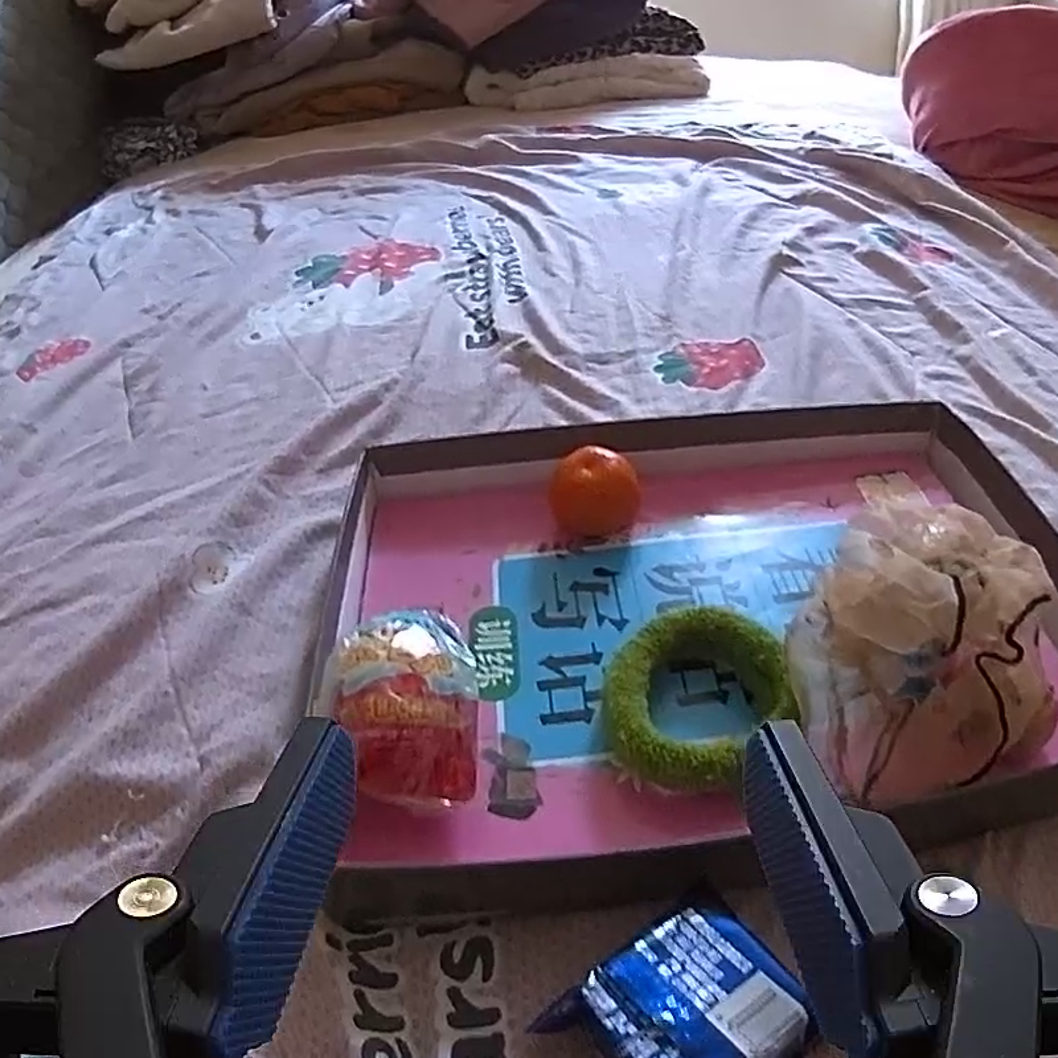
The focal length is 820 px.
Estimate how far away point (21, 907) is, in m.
0.225
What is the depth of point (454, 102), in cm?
115.4
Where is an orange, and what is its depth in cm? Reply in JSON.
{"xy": [595, 492], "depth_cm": 35.9}
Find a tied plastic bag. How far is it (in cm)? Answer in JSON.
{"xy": [918, 677], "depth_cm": 23.2}
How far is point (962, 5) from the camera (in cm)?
222.3
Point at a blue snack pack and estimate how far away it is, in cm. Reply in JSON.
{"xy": [698, 1017], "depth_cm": 17.8}
